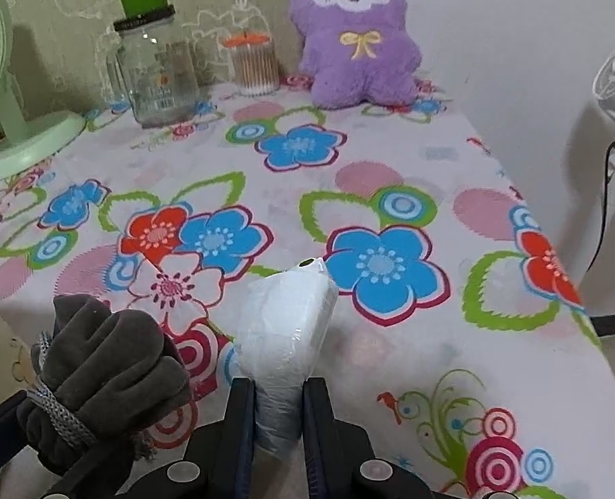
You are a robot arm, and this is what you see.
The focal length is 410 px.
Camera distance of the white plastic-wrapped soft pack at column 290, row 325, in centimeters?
12.1cm.

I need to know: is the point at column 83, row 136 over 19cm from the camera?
Yes.

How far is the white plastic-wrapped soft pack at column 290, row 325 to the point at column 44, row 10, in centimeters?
64.1cm.

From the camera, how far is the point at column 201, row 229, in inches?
11.4in.

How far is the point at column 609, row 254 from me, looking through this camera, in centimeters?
78.5cm.

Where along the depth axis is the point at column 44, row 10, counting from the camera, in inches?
17.9in.

